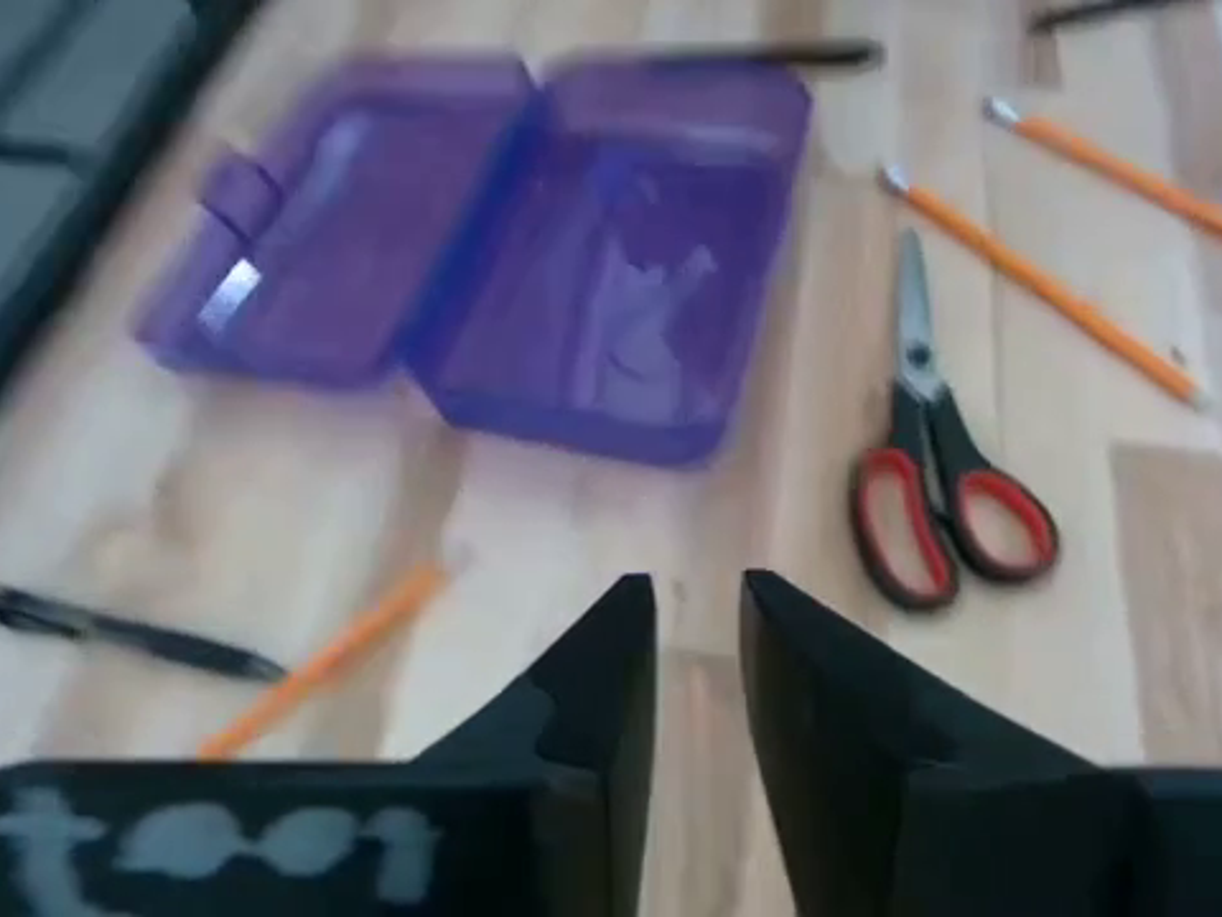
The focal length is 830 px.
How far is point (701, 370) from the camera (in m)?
0.365
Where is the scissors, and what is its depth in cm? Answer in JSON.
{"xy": [905, 462], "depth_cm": 33.0}
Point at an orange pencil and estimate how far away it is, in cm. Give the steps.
Position in the image: (1027, 276)
Edge pixels: (883, 170), (1208, 404)
Apparent size = √((1208 − 883)² + (404 − 170)²) = 400 px
Physical size ≈ 18.3 cm
Distance = focal length × physical size / apparent size = 830 × 18.3 / 400 = 38.0 cm
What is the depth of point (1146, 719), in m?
0.285
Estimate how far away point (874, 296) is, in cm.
38.3
